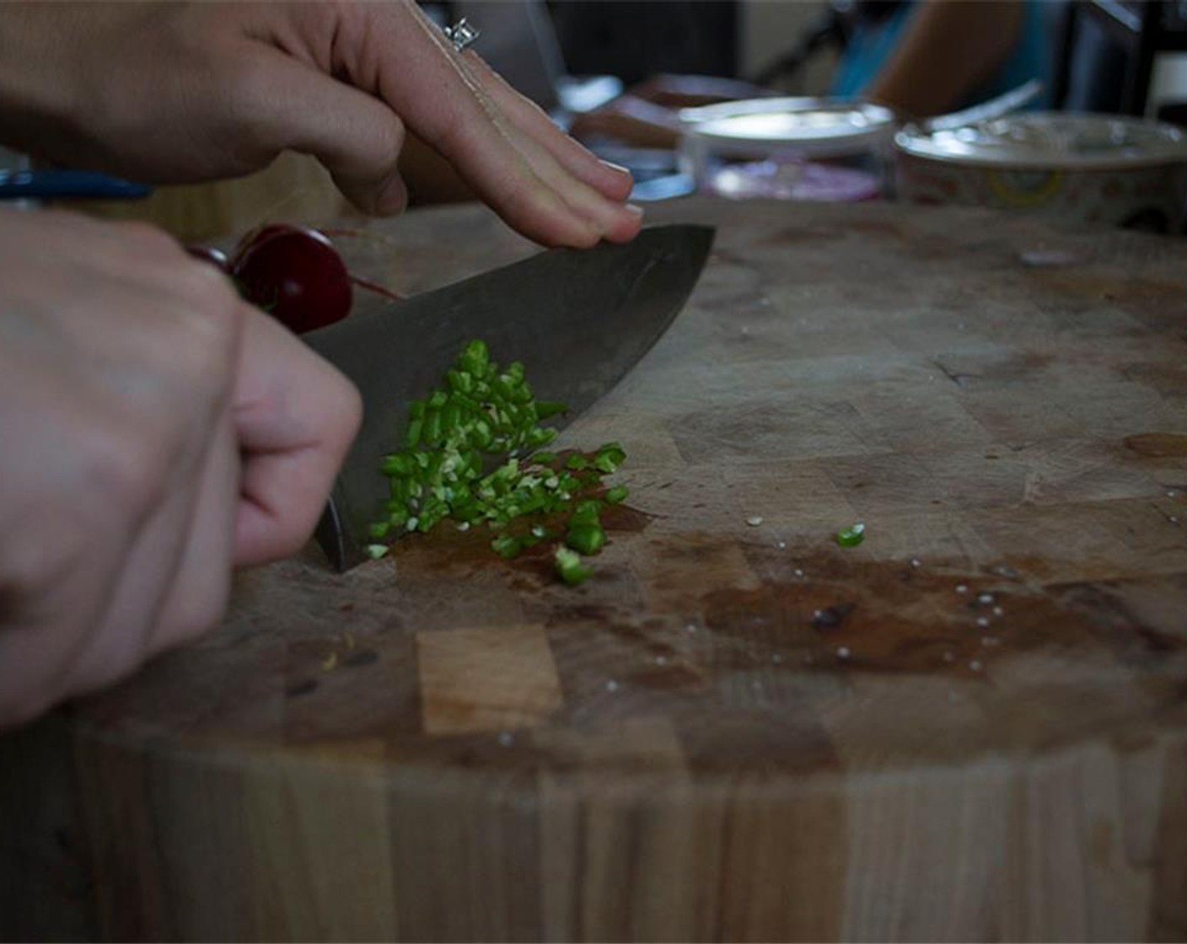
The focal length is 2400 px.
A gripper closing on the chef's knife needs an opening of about 54 millimeters.
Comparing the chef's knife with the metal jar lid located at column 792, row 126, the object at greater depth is the metal jar lid.
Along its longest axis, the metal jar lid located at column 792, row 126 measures 123 millimeters.
